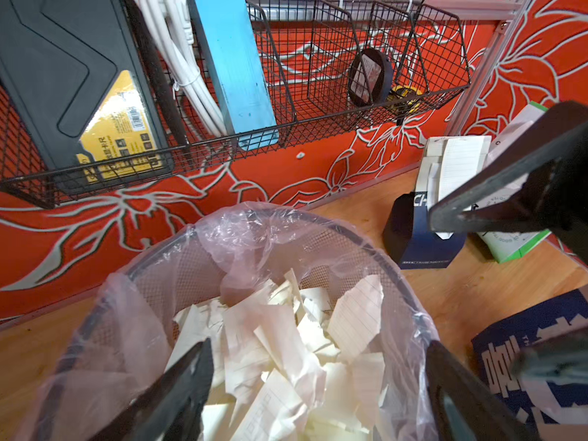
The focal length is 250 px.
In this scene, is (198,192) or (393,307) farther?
(198,192)

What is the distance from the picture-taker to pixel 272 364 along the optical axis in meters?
0.21

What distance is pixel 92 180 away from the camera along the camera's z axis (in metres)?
0.23

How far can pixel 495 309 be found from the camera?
464mm

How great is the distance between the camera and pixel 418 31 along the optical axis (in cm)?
47.2

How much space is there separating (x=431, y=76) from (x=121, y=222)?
709mm

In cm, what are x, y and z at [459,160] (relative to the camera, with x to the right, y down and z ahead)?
(28.3, -9.7, 39.2)

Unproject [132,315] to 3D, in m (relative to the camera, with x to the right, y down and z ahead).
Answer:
(-0.115, 0.064, 0.194)

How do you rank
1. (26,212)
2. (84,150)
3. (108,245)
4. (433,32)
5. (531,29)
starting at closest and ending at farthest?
1. (84,150)
2. (26,212)
3. (108,245)
4. (433,32)
5. (531,29)

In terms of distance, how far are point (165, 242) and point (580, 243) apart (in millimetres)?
270

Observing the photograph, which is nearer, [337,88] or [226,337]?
[226,337]

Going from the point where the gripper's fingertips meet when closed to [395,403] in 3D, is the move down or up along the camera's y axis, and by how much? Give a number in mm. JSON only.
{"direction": "down", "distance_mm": 77}

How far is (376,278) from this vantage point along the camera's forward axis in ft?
0.69

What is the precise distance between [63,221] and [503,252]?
31.27 inches

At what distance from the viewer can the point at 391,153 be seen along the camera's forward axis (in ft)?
2.31

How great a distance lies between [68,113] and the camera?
0.21 m

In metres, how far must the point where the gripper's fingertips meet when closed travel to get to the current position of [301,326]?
0.15

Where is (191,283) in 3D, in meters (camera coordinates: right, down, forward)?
(-0.094, 0.054, 0.244)

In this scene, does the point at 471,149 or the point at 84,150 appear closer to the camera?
the point at 84,150

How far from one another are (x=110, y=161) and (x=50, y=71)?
6.8 centimetres

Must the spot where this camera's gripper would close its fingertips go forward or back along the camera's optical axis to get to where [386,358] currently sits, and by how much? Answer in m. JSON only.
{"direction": "forward", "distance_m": 0.096}

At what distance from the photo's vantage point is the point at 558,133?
0.09 meters

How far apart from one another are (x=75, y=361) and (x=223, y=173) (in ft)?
1.16

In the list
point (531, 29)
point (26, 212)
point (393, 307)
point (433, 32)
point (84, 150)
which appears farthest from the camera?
point (531, 29)

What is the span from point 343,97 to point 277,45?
0.544 feet

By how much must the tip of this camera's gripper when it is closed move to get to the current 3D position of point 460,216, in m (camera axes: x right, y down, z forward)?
(0.074, -0.050, 0.020)

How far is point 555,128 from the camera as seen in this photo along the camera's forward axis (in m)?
0.10
